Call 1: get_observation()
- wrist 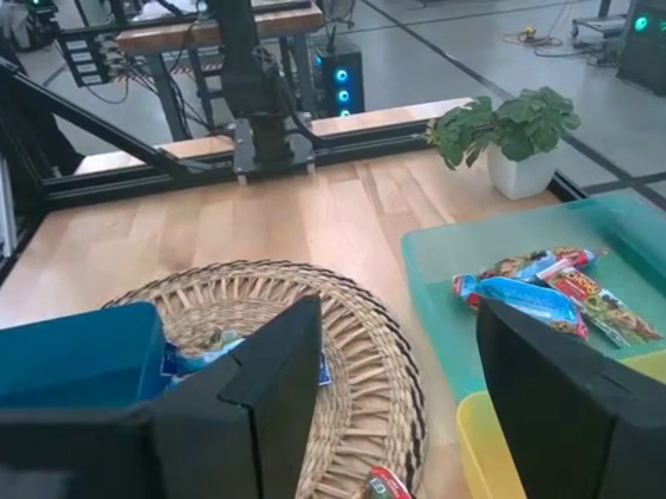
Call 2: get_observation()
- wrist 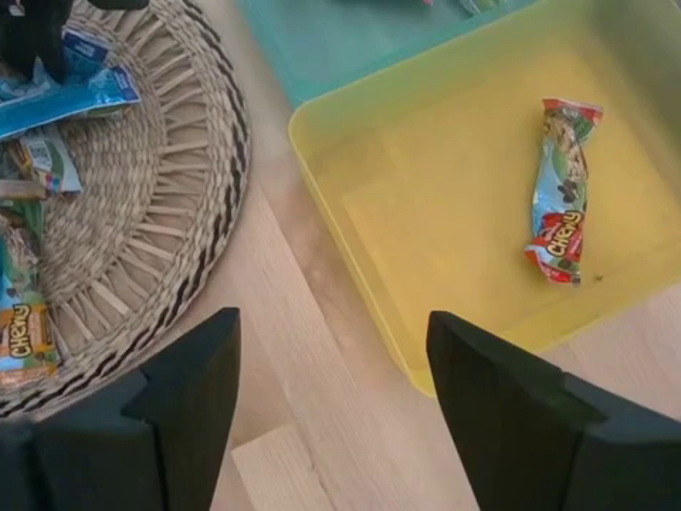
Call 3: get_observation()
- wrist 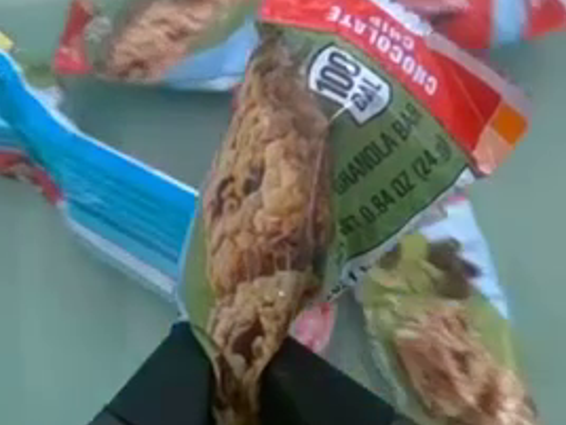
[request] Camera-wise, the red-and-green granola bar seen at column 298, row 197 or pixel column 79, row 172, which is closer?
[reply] The red-and-green granola bar seen at column 298, row 197.
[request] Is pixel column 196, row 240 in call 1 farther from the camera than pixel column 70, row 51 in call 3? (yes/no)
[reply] Yes.
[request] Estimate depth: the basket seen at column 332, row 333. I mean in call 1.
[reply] 43.4 centimetres.
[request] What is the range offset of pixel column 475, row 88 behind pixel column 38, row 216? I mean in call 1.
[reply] 250.7 centimetres.
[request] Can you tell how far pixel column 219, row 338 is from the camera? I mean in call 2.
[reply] 8.2 centimetres.
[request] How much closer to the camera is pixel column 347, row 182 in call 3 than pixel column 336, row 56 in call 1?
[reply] 249.0 centimetres.
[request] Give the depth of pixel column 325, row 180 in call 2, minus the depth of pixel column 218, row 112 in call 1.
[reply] -250.0 centimetres.
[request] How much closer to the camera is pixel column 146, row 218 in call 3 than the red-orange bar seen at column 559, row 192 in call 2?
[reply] 15.3 centimetres.
